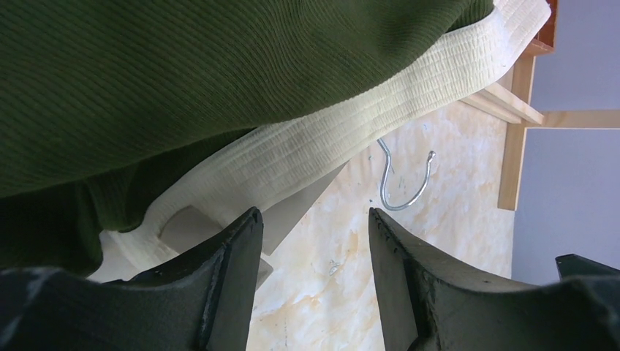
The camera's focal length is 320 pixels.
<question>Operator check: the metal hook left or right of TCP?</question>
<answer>right</answer>
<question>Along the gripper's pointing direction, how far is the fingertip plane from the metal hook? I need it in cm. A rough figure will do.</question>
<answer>9</answer>
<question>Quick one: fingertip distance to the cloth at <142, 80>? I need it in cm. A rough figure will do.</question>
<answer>9</answer>
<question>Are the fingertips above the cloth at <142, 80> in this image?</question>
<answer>no</answer>
